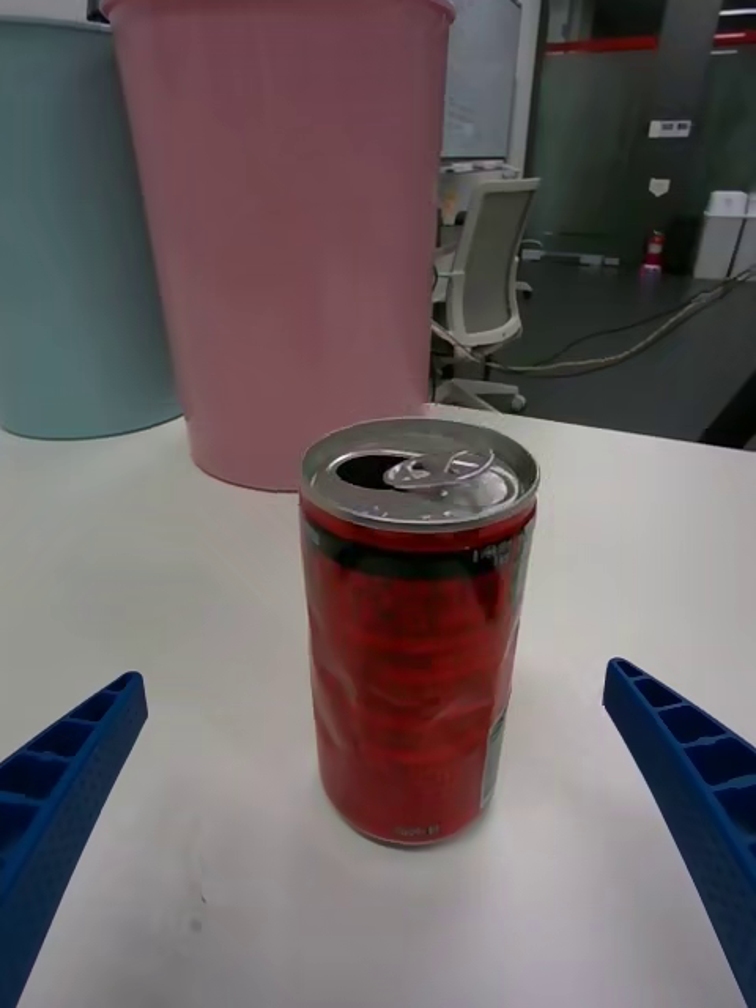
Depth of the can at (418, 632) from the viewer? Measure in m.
0.125 metres
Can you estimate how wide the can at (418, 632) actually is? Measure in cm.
4.8 centimetres
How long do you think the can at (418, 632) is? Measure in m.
0.111 metres
